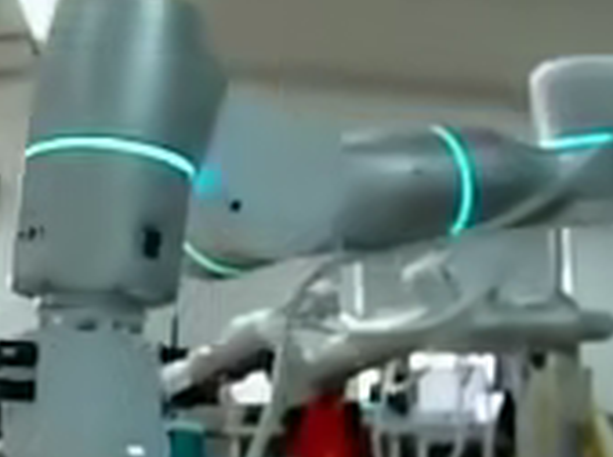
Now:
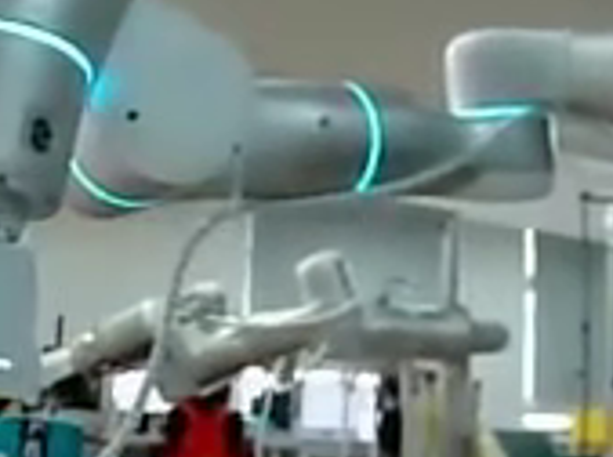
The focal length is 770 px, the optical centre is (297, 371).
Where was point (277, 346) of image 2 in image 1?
[388, 351]
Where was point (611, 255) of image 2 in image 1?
out of view
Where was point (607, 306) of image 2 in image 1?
out of view
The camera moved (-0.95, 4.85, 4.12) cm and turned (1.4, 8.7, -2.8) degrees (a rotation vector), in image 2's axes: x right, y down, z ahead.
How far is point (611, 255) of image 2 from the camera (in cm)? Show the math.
In image 1: out of view, so can't triangulate
Depth by eye ~ 465.9 cm
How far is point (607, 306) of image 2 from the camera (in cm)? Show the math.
In image 1: out of view, so can't triangulate
Depth by eye ~ 461.2 cm
